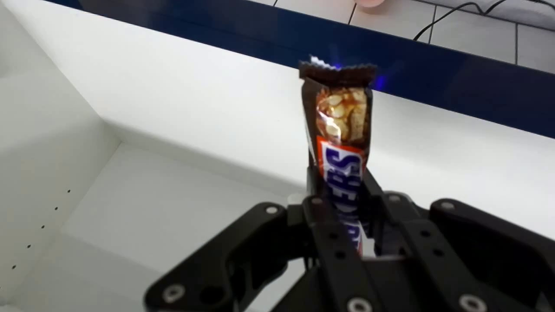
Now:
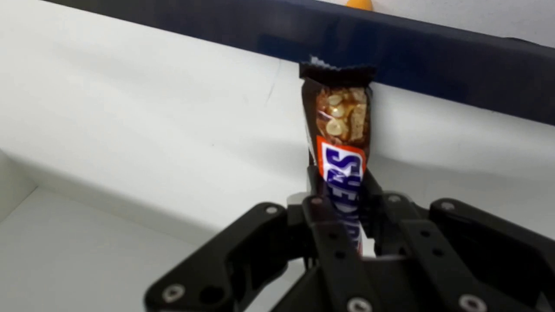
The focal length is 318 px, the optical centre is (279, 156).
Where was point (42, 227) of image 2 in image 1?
[135, 174]
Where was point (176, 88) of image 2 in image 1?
[258, 89]
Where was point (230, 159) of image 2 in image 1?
[288, 131]
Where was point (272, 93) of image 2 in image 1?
hidden
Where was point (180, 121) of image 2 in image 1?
[256, 108]
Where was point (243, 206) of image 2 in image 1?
[292, 160]
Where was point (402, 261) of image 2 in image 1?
on the gripper
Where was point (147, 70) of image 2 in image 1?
[239, 78]
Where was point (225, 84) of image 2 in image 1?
[293, 89]
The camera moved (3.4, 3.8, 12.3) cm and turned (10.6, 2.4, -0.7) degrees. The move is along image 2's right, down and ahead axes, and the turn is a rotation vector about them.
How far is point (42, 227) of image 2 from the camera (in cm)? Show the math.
Same point in image 1: (135, 174)
Lens distortion: small
Without the rotation = (135, 174) rotated by (-10.6, -2.4, 0.7) degrees = (114, 233)
Parallax in x = 114 − 42 = 72 px
Pixels from centre = 114 − 279 = -165 px
Depth = (focal length × move right − pixels from centre × move ahead) ÷ parallax = (318 × 3.4 − (-165) × 12.3) ÷ 72 = (1081.2 − (-2029.5)) ÷ 72 = 3110.7 ÷ 72 = 43.2 cm
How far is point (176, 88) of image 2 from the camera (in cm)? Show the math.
Same point in image 1: (258, 89)
Lens distortion: small
Without the rotation = (258, 89) rotated by (-10.6, -2.4, 0.7) degrees = (246, 148)
Parallax in x = 246 − 176 = 70 px
Pixels from centre = 246 − 279 = -33 px
Depth = (focal length × move right − pixels from centre × move ahead) ÷ parallax = (318 × 3.4 − (-33) × 12.3) ÷ 70 = (1081.2 − (-405.9)) ÷ 70 = 1487.1 ÷ 70 = 21.2 cm
